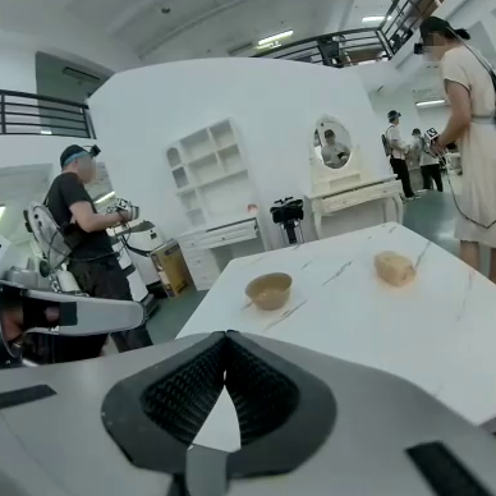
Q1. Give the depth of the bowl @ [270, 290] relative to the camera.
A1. 48.3 cm or so.

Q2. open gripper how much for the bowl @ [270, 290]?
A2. It measures about 10.5 cm.

